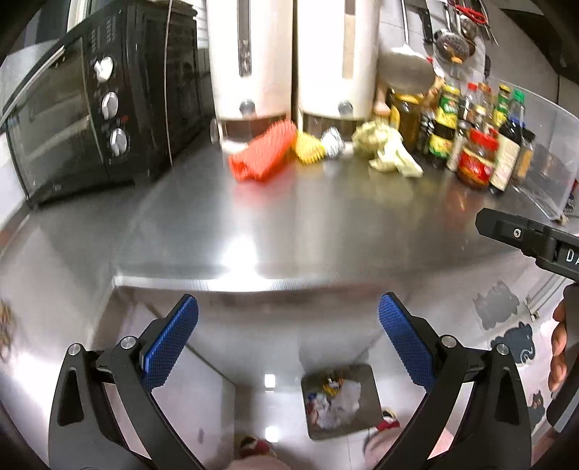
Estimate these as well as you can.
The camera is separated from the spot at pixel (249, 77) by 11.7 inches.
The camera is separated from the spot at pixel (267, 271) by 7.4 inches.
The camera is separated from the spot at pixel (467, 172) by 12.5 inches.
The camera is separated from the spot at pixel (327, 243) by 8.4 inches.
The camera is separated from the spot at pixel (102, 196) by 12.0 inches.
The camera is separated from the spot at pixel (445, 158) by 14.3 inches.
